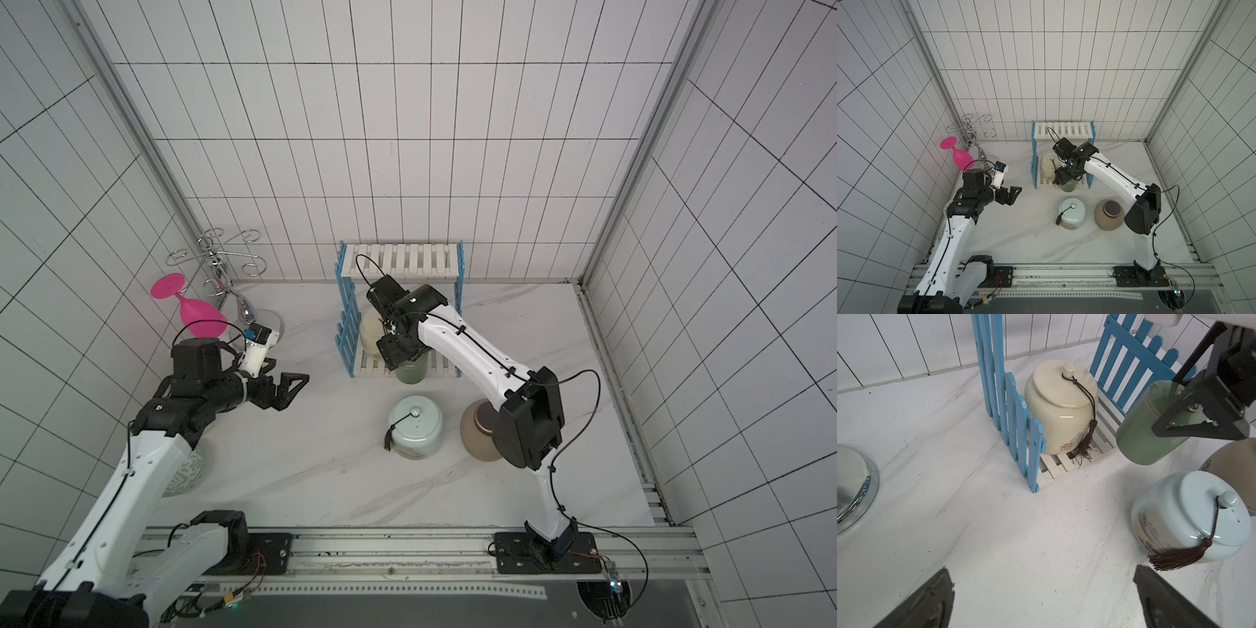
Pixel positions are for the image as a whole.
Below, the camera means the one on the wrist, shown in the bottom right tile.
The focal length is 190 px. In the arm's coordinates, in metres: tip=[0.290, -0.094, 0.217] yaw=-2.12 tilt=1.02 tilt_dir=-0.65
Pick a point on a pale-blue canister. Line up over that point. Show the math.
Pale-blue canister: at (1187, 513)
Spot straight below the gripper: (1016, 582)
Gap right in the picture ≈ 0.204 m
Gap up in the picture ≈ 0.070 m
Picture right, in the arm's axes = (cos(yaw), sin(yaw)) = (cos(-2.12), sin(-2.12)) = (-0.522, -0.853)
Picture up, in the arm's axes = (-sin(yaw), cos(yaw)) = (0.853, -0.522)
Move = gap right · picture right + gap up · picture up = 0.204 · (-0.522, -0.853) + 0.070 · (0.853, -0.522) = (-0.047, -0.211) m
Target = tip + move = (0.290, -0.094) + (-0.047, -0.211) = (0.243, -0.305) m
Distance to move = √((-0.047)² + (-0.211)²) = 0.216 m
Lined up before moving (within 0.02 m)? 0.216 ≥ 0.02, so no
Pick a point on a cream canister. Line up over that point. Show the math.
Cream canister: at (1059, 412)
Spot straight below the gripper: (1016, 582)
Gap right in the picture ≈ 0.042 m
Gap up in the picture ≈ 0.194 m
Picture right, in the arm's axes = (cos(yaw), sin(yaw)) = (cos(-2.12), sin(-2.12)) = (-0.522, -0.853)
Picture up, in the arm's axes = (-sin(yaw), cos(yaw)) = (0.853, -0.522)
Move = gap right · picture right + gap up · picture up = 0.042 · (-0.522, -0.853) + 0.194 · (0.853, -0.522) = (0.144, -0.137) m
Target = tip + move = (0.290, -0.094) + (0.144, -0.137) = (0.434, -0.231) m
Distance to move = √(0.144² + (-0.137)²) = 0.199 m
Lined up before moving (within 0.02 m)? 0.199 ≥ 0.02, so no
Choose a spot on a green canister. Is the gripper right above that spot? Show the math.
Green canister: at (1138, 438)
Spot straight below the gripper: (1016, 582)
Gap right in the picture ≈ 0.146 m
Gap up in the picture ≈ 0.156 m
Picture right, in the arm's axes = (cos(yaw), sin(yaw)) = (cos(-2.12), sin(-2.12)) = (-0.522, -0.853)
Picture up, in the arm's axes = (-sin(yaw), cos(yaw)) = (0.853, -0.522)
Move = gap right · picture right + gap up · picture up = 0.146 · (-0.522, -0.853) + 0.156 · (0.853, -0.522) = (0.057, -0.206) m
Target = tip + move = (0.290, -0.094) + (0.057, -0.206) = (0.347, -0.300) m
Distance to move = √(0.057² + (-0.206)²) = 0.214 m
Lined up (within 0.02 m)? 0.214 ≥ 0.02, so no
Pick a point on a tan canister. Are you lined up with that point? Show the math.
Tan canister: at (1247, 475)
Spot straight below the gripper: (1016, 582)
Gap right in the picture ≈ 0.337 m
Gap up in the picture ≈ 0.133 m
Picture right, in the arm's axes = (cos(yaw), sin(yaw)) = (cos(-2.12), sin(-2.12)) = (-0.522, -0.853)
Picture up, in the arm's axes = (-sin(yaw), cos(yaw)) = (0.853, -0.522)
Move = gap right · picture right + gap up · picture up = 0.337 · (-0.522, -0.853) + 0.133 · (0.853, -0.522) = (-0.062, -0.357) m
Target = tip + move = (0.290, -0.094) + (-0.062, -0.357) = (0.228, -0.451) m
Distance to move = √((-0.062)² + (-0.357)²) = 0.362 m
Lined up (within 0.02 m)? 0.362 ≥ 0.02, so no
